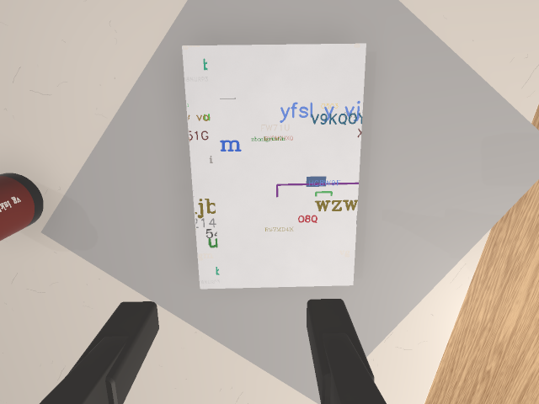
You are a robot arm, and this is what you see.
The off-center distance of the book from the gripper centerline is 2cm to the right.
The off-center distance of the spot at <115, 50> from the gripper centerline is 13cm to the left.
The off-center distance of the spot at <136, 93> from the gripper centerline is 11cm to the left.
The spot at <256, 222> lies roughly 24cm from the fingertips.
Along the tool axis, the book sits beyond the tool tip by 24cm.
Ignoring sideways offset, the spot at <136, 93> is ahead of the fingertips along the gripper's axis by 26cm.
